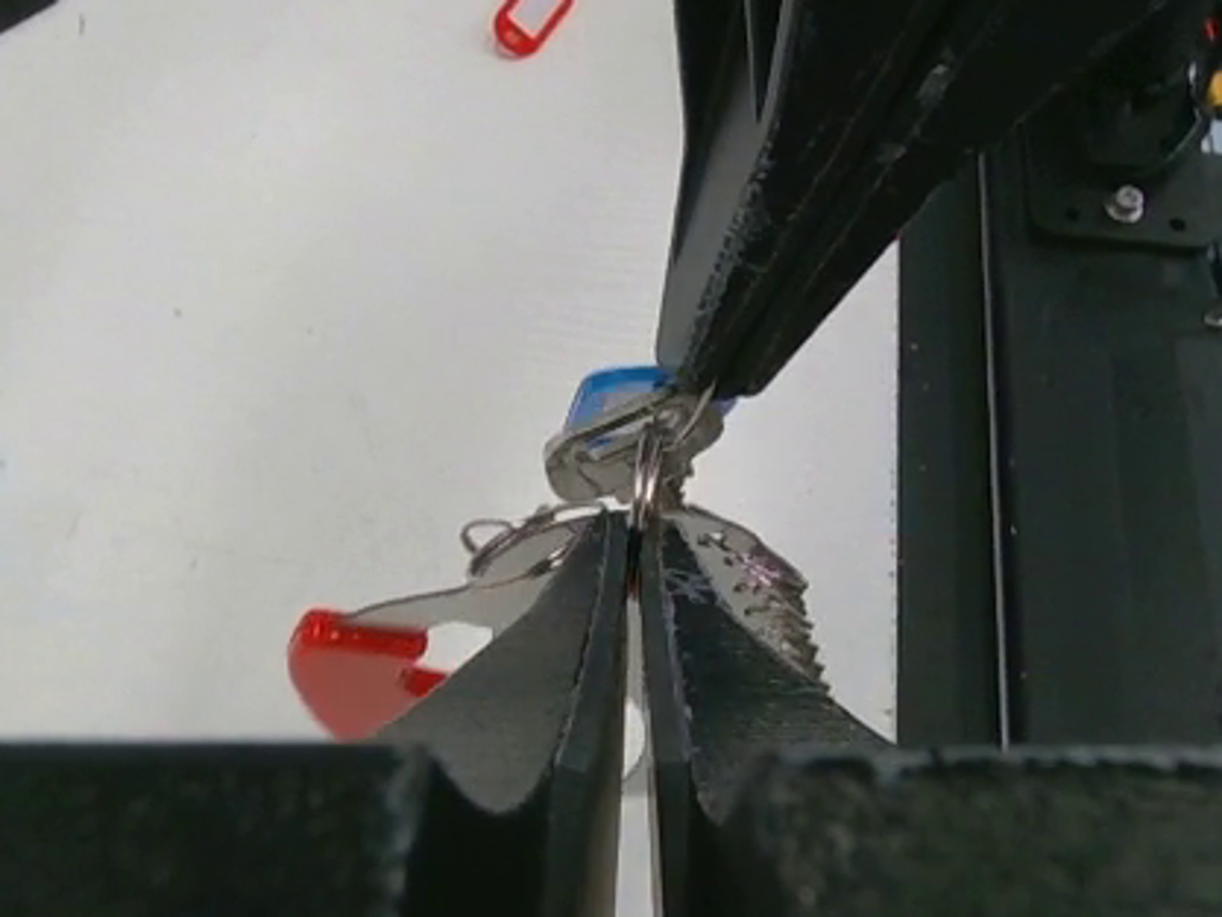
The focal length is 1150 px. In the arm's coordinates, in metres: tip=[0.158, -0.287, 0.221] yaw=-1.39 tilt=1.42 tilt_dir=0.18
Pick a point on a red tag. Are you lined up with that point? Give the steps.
Red tag: at (537, 4)
Where the gripper would land, going straight down: (622, 840)
Gap right in the image ≈ -0.040 m
Gap up in the image ≈ 0.333 m
Image right, in the arm's axes = (cos(yaw), sin(yaw)) = (cos(-1.39), sin(-1.39)) = (0.180, -0.984)
Image up, in the arm's axes = (-sin(yaw), cos(yaw)) = (0.984, 0.180)
Move = gap right × image right + gap up × image up = -0.040 × (0.180, -0.984) + 0.333 × (0.984, 0.180) = (0.320, 0.099) m
Target = tip + move = (0.158, -0.287) + (0.320, 0.099) = (0.478, -0.188) m
Distance to move = √(0.320² + 0.099²) = 0.335 m
Lined up (within 0.02 m)? 0.335 ≥ 0.02, so no
